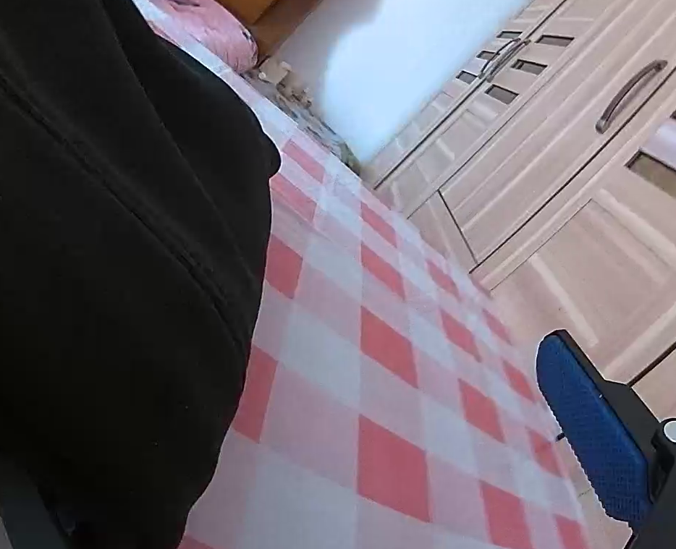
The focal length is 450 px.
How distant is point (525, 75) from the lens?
1119 millimetres

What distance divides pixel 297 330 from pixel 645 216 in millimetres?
522

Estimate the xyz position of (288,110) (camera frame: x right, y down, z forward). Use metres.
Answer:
(-0.186, -0.598, 1.557)

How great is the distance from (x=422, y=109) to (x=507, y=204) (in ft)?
3.339

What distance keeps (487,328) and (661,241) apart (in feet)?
0.882

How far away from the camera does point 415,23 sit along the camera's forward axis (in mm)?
1644

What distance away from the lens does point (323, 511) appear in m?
0.199

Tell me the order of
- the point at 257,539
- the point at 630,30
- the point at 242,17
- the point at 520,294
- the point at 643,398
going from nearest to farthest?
the point at 257,539 < the point at 643,398 < the point at 520,294 < the point at 630,30 < the point at 242,17

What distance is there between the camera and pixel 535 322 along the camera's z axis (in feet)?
1.977

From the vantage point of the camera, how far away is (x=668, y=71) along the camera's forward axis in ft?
1.977

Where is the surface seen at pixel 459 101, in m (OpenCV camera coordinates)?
(0.418, -0.587, 1.415)

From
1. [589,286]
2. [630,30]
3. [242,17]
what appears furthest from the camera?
[242,17]

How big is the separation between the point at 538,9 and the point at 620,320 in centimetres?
142.4

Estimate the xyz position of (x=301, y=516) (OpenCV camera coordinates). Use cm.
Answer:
(-1.8, 11.5, 18.9)

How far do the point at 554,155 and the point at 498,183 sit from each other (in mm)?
155

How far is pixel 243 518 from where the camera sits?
16.7cm

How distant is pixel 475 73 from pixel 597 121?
0.861 meters

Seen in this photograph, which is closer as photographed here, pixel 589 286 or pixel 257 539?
pixel 257 539

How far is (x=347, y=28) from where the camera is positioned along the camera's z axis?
167.0 cm

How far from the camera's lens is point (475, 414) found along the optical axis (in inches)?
15.20

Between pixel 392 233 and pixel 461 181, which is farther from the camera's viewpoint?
pixel 461 181

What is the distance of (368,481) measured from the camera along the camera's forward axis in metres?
0.236
